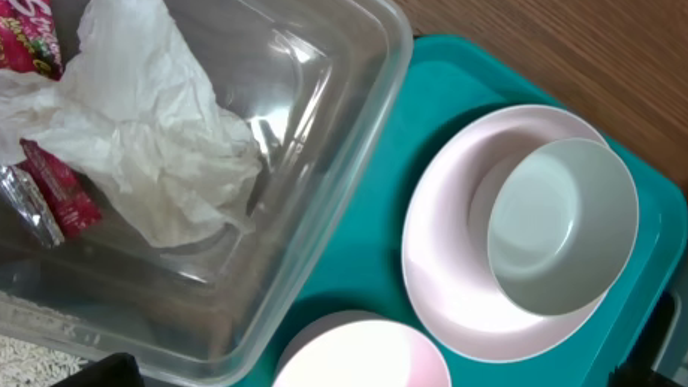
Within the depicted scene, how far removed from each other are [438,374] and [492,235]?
0.11 m

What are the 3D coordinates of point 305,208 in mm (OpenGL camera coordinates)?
(-22, -9, -298)

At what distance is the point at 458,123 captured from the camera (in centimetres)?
33.1

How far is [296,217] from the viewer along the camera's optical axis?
0.30m

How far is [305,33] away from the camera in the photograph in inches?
11.61

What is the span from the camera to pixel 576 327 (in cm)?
36.0

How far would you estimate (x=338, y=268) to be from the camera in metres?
0.33

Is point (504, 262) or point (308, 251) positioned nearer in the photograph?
point (308, 251)

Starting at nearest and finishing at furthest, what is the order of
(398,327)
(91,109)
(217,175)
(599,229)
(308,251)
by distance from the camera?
1. (308,251)
2. (91,109)
3. (217,175)
4. (398,327)
5. (599,229)

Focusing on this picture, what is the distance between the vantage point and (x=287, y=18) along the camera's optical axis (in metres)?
0.29

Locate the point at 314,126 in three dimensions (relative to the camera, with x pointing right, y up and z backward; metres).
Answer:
(-0.017, 0.042, -0.307)

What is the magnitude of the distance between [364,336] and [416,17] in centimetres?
21.2

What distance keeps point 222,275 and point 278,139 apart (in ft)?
0.30

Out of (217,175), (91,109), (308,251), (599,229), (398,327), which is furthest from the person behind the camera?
(599,229)

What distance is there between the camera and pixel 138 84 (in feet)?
0.82

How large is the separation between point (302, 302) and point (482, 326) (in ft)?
0.45

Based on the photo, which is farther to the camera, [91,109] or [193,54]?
[193,54]

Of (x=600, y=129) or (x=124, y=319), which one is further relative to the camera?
(x=600, y=129)

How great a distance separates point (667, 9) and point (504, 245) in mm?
227

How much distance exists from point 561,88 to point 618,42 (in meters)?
0.06

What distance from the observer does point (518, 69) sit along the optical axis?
339 millimetres

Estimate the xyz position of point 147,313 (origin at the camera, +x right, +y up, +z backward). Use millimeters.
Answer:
(-115, -70, -290)

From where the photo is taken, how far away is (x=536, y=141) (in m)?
0.34
